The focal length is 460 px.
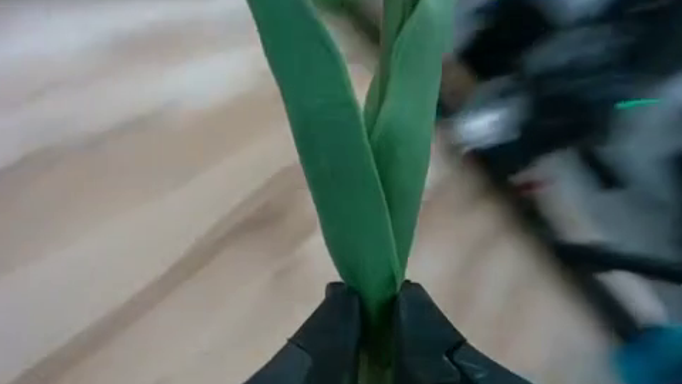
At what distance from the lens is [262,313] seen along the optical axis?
0.29 meters

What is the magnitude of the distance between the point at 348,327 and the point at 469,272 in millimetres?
415

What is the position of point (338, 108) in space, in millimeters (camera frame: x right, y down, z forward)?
(-1, -18, 102)

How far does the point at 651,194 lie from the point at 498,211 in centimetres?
41.1

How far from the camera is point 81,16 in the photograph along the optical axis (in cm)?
33.5

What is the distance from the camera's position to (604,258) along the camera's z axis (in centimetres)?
57.1

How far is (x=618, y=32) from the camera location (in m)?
0.51

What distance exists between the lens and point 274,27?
103 mm

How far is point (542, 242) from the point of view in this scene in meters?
0.60

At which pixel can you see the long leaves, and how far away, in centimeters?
[353, 175], 10.3 centimeters

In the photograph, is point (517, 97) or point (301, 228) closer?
point (301, 228)

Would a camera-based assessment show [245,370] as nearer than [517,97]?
Yes

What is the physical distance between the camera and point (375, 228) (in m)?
0.10

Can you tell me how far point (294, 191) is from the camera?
37.6 cm

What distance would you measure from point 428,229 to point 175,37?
0.954 ft

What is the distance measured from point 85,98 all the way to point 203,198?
100 mm

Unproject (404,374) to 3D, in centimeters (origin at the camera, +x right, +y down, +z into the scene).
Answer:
(1.0, 2.8, 6.9)

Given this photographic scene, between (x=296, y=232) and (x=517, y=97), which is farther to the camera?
(x=517, y=97)
